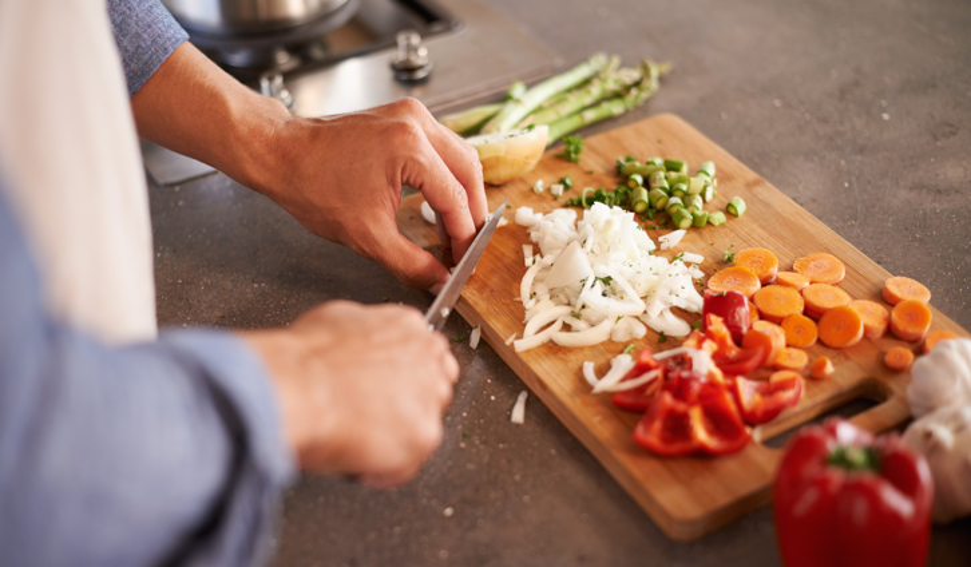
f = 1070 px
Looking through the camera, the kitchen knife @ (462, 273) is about 0.683 m away.
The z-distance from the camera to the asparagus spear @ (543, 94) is 0.913 m.
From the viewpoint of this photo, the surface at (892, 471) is 0.499 m away.
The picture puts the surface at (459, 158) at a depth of 0.708 m.
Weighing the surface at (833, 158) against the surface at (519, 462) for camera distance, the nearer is the surface at (519, 462).
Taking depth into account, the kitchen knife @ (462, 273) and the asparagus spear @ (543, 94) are 0.285 m apart.
